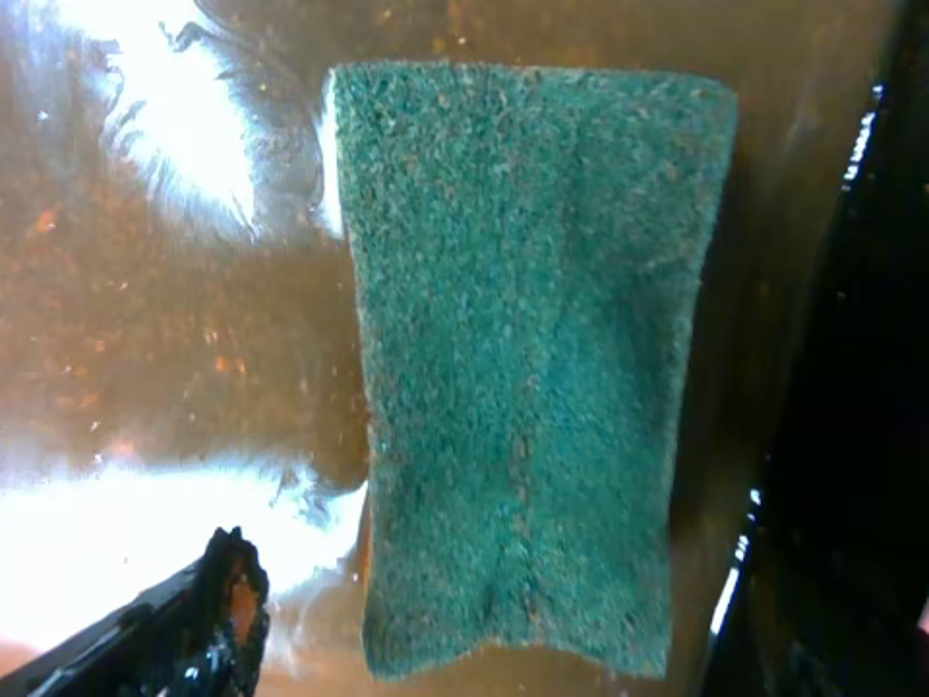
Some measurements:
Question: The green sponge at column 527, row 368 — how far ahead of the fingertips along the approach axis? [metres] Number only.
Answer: 0.010

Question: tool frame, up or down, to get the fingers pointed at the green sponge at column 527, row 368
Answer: up

